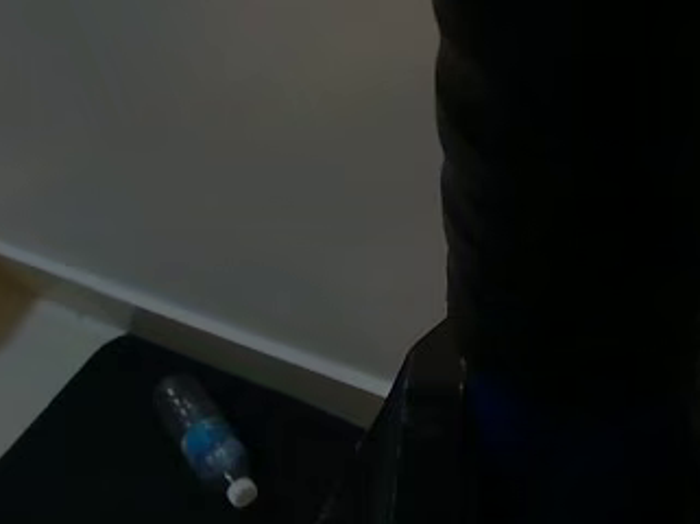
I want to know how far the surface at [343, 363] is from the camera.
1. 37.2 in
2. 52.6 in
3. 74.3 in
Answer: 1.
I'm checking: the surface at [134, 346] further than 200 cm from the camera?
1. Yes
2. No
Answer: 2.
